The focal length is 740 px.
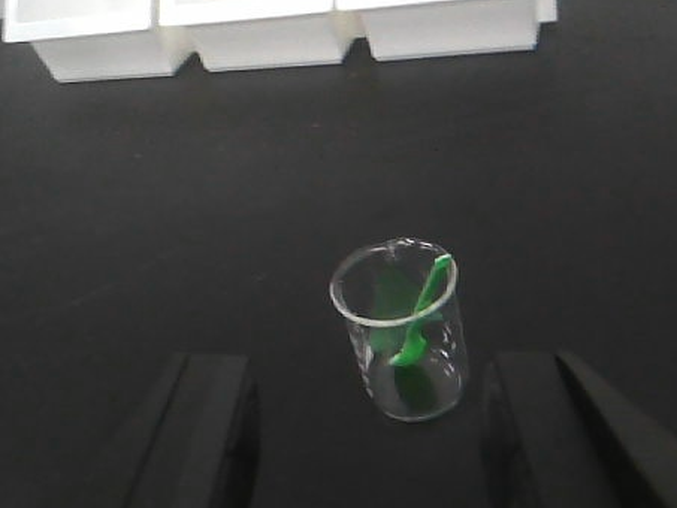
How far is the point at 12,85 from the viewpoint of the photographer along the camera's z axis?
725mm

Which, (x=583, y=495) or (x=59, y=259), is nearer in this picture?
(x=583, y=495)

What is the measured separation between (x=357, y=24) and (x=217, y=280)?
0.977 feet

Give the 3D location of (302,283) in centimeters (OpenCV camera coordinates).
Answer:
(-1.9, 1.6, 39.3)

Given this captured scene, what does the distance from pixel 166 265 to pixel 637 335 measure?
0.853 feet

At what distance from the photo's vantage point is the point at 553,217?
1.272 ft

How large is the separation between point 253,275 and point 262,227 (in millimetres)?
43

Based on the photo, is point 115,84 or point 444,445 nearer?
point 444,445

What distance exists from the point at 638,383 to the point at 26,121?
551 mm

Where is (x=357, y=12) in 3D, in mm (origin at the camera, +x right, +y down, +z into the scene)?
(16, -200, 601)

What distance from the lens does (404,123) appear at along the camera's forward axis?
500mm

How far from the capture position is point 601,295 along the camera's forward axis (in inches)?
13.27

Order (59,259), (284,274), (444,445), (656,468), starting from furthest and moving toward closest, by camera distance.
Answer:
(59,259) → (284,274) → (444,445) → (656,468)

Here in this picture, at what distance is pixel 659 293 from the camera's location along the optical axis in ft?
1.082

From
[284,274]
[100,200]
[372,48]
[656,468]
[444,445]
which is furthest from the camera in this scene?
[372,48]

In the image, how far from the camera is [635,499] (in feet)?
0.263

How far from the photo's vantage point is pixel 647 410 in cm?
28.5

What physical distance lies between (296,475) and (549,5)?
1.384 ft

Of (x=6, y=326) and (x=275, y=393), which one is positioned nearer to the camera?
(x=275, y=393)

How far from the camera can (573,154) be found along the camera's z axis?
0.427 m

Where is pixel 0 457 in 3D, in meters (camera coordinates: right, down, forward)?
(-0.152, 0.092, 0.348)

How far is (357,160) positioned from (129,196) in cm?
16.0

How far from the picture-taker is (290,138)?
520mm
